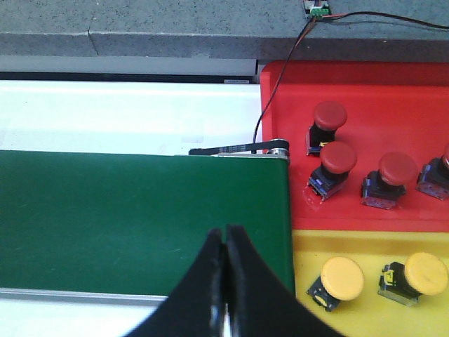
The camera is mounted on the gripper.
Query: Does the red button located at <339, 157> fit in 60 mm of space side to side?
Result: Yep
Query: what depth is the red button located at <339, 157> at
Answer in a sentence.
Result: In this image, the depth of the red button located at <339, 157> is roughly 366 mm.
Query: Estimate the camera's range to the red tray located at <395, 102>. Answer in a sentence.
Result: The red tray located at <395, 102> sits 498 mm from the camera.
